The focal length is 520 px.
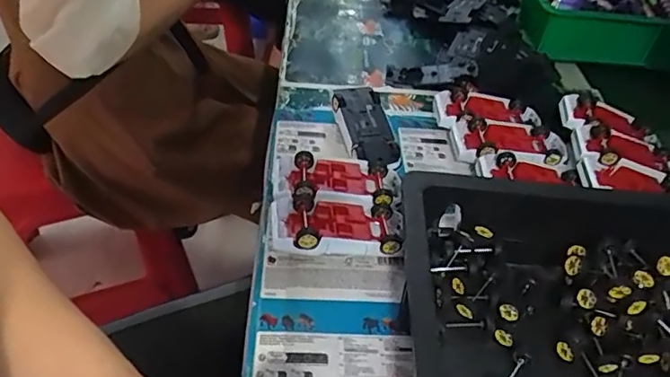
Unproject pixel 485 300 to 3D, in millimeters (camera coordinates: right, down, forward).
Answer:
(129, 96, 448)

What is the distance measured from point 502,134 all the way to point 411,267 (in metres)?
0.298

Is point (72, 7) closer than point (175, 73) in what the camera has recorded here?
Yes

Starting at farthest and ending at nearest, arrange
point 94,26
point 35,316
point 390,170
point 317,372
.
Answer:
point 94,26, point 390,170, point 317,372, point 35,316

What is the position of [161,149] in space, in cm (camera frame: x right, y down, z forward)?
(-26.7, -6.0, 80.7)

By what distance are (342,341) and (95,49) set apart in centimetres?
45.6

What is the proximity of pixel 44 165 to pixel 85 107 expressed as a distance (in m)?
0.166

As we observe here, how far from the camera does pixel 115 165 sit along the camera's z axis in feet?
2.695

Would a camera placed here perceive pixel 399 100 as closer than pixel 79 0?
No

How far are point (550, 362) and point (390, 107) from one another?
1.182ft

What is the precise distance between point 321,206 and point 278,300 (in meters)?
0.096

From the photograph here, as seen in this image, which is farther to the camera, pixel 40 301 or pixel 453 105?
pixel 453 105

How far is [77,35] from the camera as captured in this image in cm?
60.9

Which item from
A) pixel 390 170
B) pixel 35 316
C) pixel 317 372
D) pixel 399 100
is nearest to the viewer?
pixel 35 316

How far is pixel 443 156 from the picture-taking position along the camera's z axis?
23.69 inches

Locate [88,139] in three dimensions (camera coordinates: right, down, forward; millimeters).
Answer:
(-369, -73, 786)

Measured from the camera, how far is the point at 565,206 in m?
0.438

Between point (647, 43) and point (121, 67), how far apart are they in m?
0.786

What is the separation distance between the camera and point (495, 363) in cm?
41.2

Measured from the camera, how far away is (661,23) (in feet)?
2.499

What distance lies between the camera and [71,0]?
1.902 feet

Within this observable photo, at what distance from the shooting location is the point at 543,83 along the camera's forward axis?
0.718 metres

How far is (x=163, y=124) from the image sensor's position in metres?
0.816
